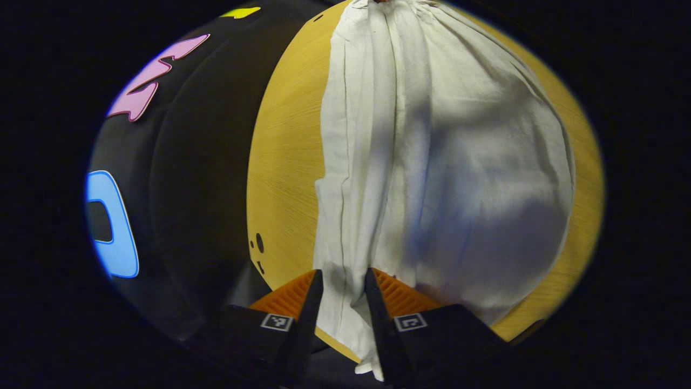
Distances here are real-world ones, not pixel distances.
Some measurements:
line length the spot at column 218, row 185 to the spot at column 237, row 267: 299 mm
camera range to the spot at column 237, row 267: 433 mm
farther from lens, the spot at column 218, row 185 or the spot at column 295, row 152: The spot at column 218, row 185
the spot at column 356, row 88 observed depth: 131 mm
the spot at column 458, row 171 depth value: 81 mm
the spot at column 356, row 88 → the spot at column 458, row 171 length: 121 mm
distance the spot at column 340, row 143 to the spot at column 402, row 318: 152 mm
viewer distance to the spot at column 402, row 318: 56 mm
